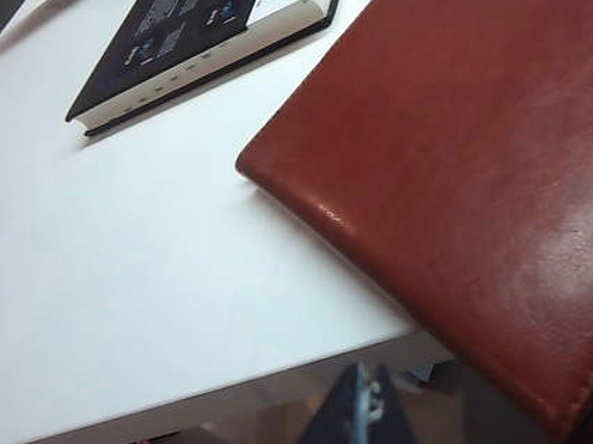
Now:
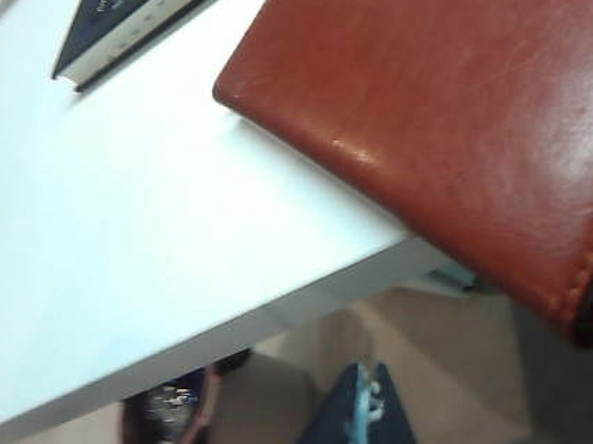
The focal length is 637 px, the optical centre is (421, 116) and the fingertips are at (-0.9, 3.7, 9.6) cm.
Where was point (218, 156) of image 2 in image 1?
[229, 225]
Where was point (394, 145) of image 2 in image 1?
[414, 244]
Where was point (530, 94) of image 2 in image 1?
[547, 218]
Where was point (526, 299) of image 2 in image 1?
[529, 408]
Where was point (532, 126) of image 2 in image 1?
[547, 247]
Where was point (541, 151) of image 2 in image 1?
[554, 271]
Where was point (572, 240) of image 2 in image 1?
[576, 358]
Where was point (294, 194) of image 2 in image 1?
[302, 274]
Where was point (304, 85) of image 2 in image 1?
[331, 171]
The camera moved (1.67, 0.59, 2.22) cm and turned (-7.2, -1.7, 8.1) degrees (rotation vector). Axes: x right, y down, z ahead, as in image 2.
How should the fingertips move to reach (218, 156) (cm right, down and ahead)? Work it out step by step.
Same point in image 1: (229, 225)
Lens distortion: small
Corrected for the turn = (229, 225) rotated by (7.2, 1.7, -8.1) degrees = (263, 168)
Parallax in x = 263 - 218 = 45 px
Pixels from centre = 263 - 421 = -158 px
Depth = (focal length * move right - pixels from centre * move ahead) / parallax = (637 * 1.67 - (-158) * 2.22) / 45 = (1063.79 - (-350.76)) / 45 = 1414.55 / 45 = 31.4 cm
Right of the camera = (x - centre x) * depth / focal length = (218 - 421) * 31.4 / 637 = -10.0 cm
Down from the camera = (y - centre y) * depth / focal length = (156 - 116) * 31.4 / 637 = 2.0 cm
From the fingertips = (right, down, depth) - fingertips = (-10.0, 2.0, 31.4) - (-0.9, 3.7, 9.6) = (-9.1, -1.7, 21.8) cm
Between the fingers? no
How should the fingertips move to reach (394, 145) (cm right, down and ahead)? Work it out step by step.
Same point in image 1: (414, 244)
Lens distortion: small
Corrected for the turn = (414, 244) rotated by (7.2, 1.7, -8.1) degrees = (445, 161)
Parallax in x = 445 - 394 = 51 px
Pixels from centre = 445 - 421 = 24 px
Depth = (focal length * move right - pixels from centre * move ahead) / parallax = (637 * 1.67 - 24 * 2.22) / 51 = (1063.79 - 53.28) / 51 = 1010.51 / 51 = 19.8 cm
Right of the camera = (x - centre x) * depth / focal length = (394 - 421) * 19.8 / 637 = -0.8 cm
Down from the camera = (y - centre y) * depth / focal length = (145 - 116) * 19.8 / 637 = 0.9 cm
From the fingertips = (right, down, depth) - fingertips = (-0.8, 0.9, 19.8) - (-0.9, 3.7, 9.6) = (0.1, -2.8, 10.2) cm
Between the fingers? no
